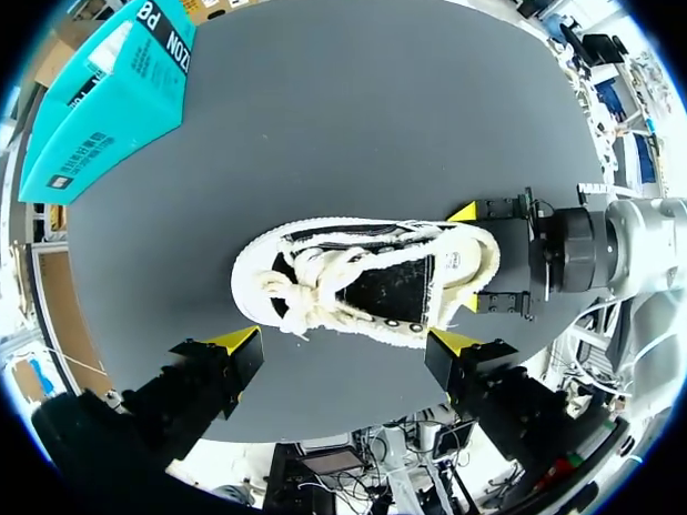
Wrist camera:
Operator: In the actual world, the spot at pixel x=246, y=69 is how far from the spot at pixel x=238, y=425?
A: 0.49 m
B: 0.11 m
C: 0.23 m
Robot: A
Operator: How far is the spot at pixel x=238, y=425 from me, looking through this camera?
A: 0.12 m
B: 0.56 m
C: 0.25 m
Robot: C
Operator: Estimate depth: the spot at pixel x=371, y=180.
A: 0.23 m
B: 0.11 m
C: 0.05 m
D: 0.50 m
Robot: A
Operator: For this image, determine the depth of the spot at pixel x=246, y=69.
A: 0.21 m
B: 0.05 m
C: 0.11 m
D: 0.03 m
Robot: A
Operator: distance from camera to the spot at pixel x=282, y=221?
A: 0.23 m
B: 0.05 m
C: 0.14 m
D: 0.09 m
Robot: A
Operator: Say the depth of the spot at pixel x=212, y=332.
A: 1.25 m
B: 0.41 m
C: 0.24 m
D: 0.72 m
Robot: C
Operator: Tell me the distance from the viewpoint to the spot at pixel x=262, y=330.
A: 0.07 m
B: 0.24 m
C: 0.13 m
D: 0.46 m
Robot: B
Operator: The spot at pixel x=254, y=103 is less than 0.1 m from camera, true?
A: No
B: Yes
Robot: A
